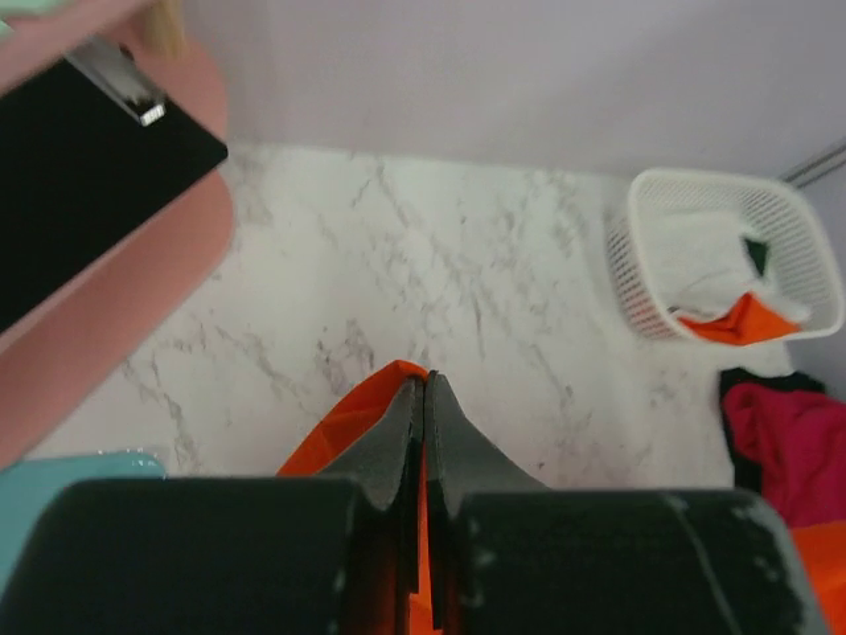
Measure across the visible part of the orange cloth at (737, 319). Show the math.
Physical size ≈ 4.8 cm
Edges: (734, 304), (744, 344)
Apparent size = √((744 − 734)² + (344 − 304)²) = 41 px
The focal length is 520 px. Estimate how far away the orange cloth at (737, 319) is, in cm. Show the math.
Distance from the camera = focal length × physical size / apparent size = 520 × 4.8 / 41 = 60.9 cm
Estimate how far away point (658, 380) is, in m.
0.69
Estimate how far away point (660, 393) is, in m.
0.69
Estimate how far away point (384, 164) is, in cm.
65.7
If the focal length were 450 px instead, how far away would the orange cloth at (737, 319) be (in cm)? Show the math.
Distance from the camera = focal length × physical size / apparent size = 450 × 4.8 / 41 = 52.7 cm
